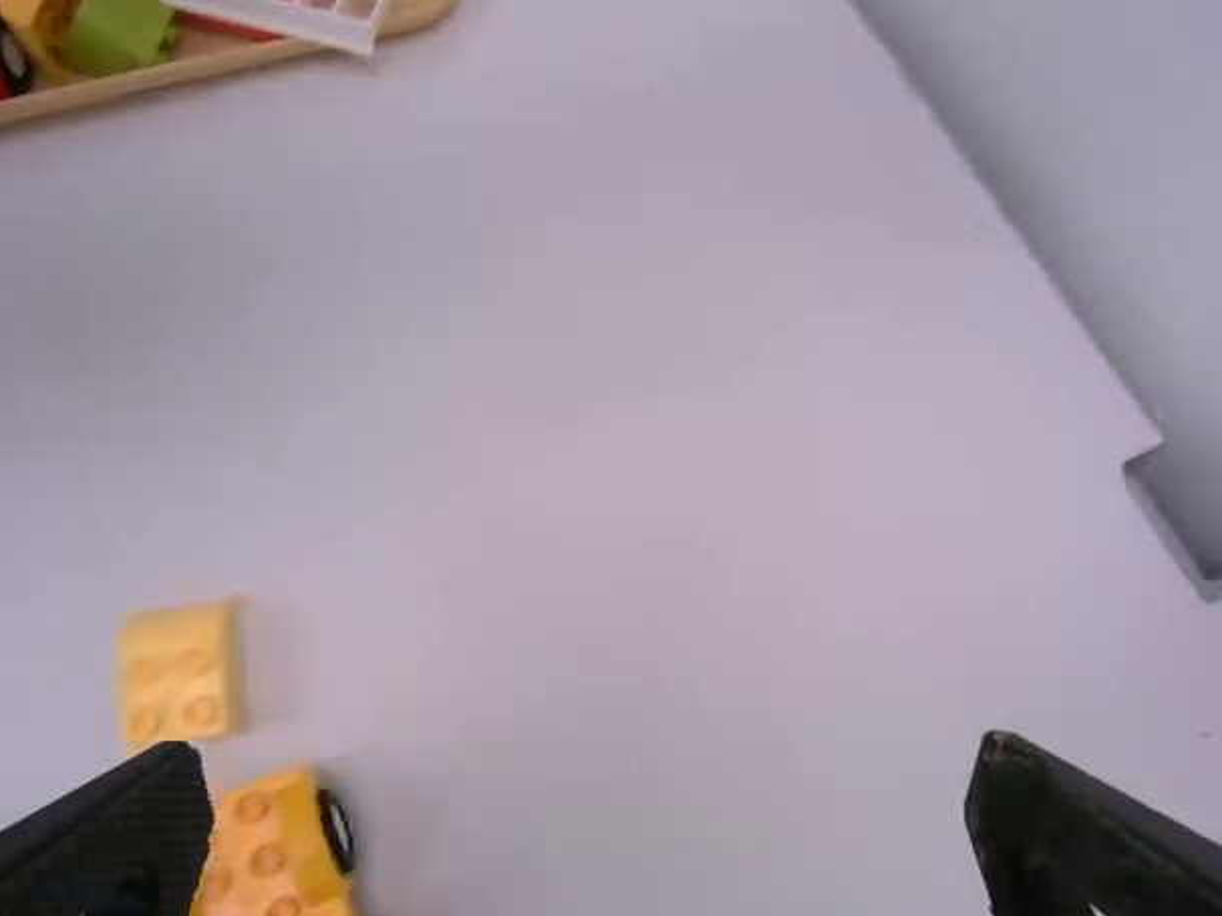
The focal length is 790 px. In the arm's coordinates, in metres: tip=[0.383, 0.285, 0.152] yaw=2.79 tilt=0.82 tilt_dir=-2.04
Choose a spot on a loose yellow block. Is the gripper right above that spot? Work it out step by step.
Loose yellow block: pixel (178, 671)
Spot straight below the gripper: (520, 788)
Offset right in the image ~ -0.110 m
Offset up in the image ~ 0.034 m
Image right, in the arm's axes = (cos(yaw), sin(yaw)) = (cos(2.79), sin(2.79)) = (-0.939, 0.344)
Image up, in the arm's axes = (-sin(yaw), cos(yaw)) = (-0.344, -0.939)
Move = offset right * image right + offset up * image up = -0.110 * (-0.939, 0.344) + 0.034 * (-0.344, -0.939) = (0.092, -0.070) m
Target = tip + move = (0.383, 0.285) + (0.092, -0.070) = (0.475, 0.215) m
Distance to move = sqrt(0.092**2 + (-0.070)**2) = 0.116 m
Lined up (within 0.02 m)? 0.116 >= 0.02, so no
